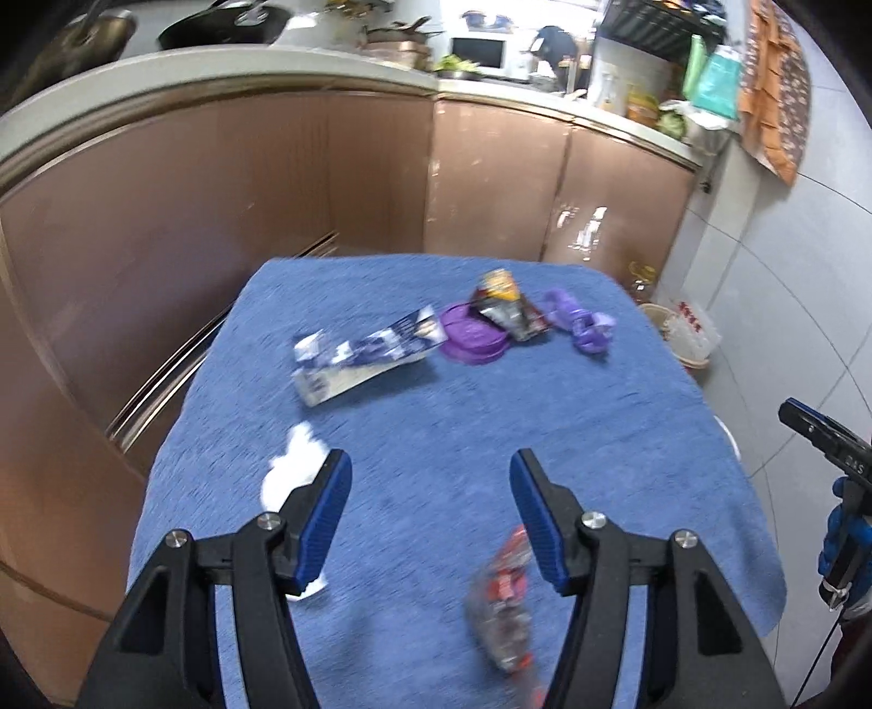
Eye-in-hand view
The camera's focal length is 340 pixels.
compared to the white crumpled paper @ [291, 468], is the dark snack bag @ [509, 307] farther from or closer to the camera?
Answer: farther
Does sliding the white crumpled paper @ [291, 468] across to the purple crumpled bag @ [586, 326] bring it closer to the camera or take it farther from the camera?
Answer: farther
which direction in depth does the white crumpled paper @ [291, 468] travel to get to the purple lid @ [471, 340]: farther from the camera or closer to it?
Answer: farther
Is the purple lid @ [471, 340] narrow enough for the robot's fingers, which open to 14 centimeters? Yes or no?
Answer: yes
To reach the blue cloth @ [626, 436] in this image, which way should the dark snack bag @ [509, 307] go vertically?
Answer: down
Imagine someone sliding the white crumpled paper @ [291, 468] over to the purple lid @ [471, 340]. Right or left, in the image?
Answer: right
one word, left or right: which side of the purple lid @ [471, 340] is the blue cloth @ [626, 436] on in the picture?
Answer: right
